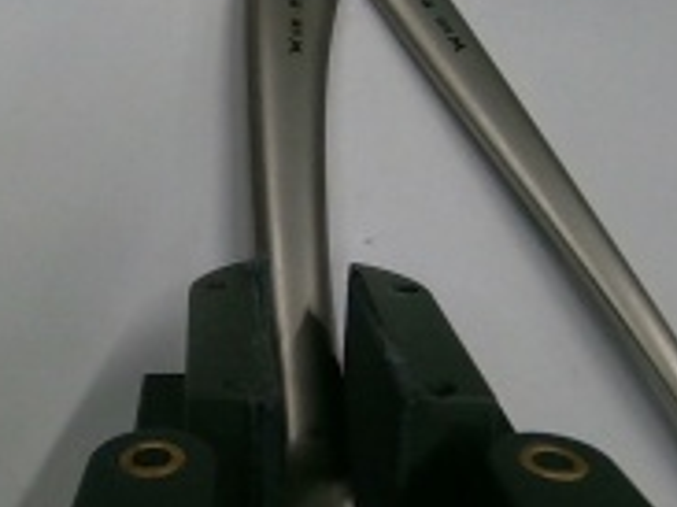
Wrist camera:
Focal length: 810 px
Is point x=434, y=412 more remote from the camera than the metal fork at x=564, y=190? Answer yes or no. No
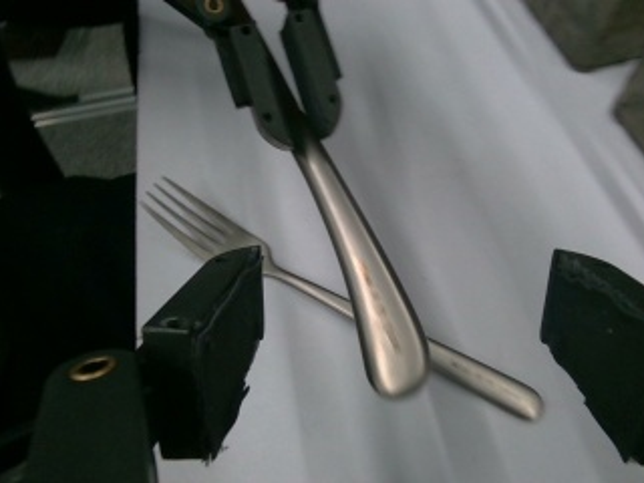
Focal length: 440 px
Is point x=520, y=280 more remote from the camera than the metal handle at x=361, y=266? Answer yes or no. Yes
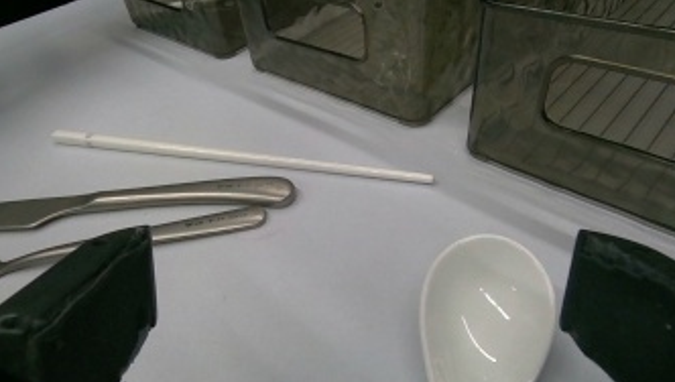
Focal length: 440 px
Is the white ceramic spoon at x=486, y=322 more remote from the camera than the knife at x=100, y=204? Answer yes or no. No
